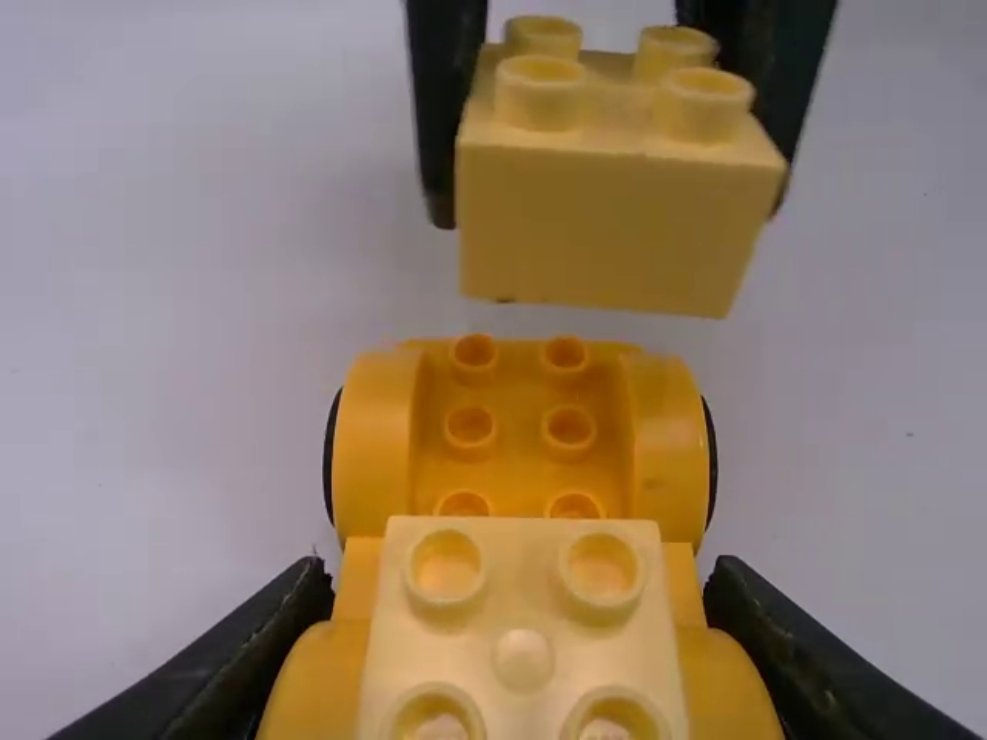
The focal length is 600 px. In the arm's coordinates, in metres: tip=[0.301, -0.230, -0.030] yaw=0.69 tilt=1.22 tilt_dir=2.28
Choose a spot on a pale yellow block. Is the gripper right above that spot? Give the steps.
Pale yellow block: pixel (523, 646)
Going straight down, the gripper lands at: (509, 594)
Offset right in the image ~ 0.003 m
Offset up in the image ~ -0.020 m
Image right, in the arm's axes = (cos(yaw), sin(yaw)) = (cos(0.69), sin(0.69)) = (0.771, 0.637)
Image up, in the arm's axes = (-sin(yaw), cos(yaw)) = (-0.637, 0.771)
Move = offset right * image right + offset up * image up = 0.003 * (0.771, 0.637) + (-0.020) * (-0.637, 0.771) = (0.015, -0.014) m
Goal = tip + move = (0.301, -0.230) + (0.015, -0.014) = (0.316, -0.244) m
Distance to move = sqrt(0.015**2 + (-0.014)**2) = 0.021 m
Lined up (within 0.02 m)? 0.021 >= 0.02, so no
